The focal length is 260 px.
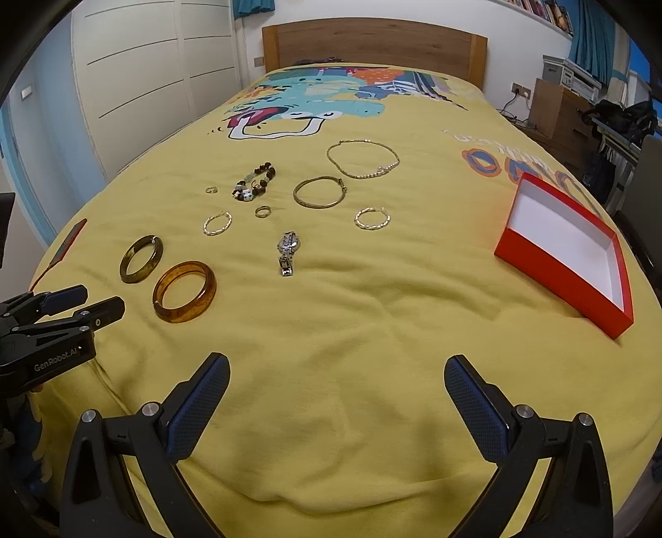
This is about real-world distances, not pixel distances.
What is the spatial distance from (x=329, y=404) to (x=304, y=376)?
0.088ft

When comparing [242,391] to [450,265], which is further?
[450,265]

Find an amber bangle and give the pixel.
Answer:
(184, 316)

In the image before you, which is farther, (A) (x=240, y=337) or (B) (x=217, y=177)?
(B) (x=217, y=177)

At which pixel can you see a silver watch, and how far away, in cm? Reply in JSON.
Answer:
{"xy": [289, 250], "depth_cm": 25.1}

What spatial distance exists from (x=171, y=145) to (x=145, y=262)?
58.1cm

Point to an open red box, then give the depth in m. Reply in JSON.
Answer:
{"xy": [524, 257], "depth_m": 0.211}

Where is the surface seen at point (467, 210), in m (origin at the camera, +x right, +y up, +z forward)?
(0.164, 0.090, 0.281)

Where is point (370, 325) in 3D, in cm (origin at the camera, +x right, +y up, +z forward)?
(2.6, -3.3, 19.2)

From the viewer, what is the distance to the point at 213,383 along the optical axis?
88mm

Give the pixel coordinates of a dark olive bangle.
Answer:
[141,260]

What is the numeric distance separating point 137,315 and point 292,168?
29.2 centimetres

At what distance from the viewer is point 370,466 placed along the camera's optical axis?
0.125m

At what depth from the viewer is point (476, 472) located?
11.0 cm

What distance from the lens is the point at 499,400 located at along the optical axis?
67 millimetres

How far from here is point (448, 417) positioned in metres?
0.137

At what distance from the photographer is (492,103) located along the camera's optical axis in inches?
49.64

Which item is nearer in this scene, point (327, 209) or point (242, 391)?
point (242, 391)

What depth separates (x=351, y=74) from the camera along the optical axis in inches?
41.44

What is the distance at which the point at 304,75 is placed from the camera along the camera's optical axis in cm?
109.3

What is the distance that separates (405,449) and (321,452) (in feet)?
0.172
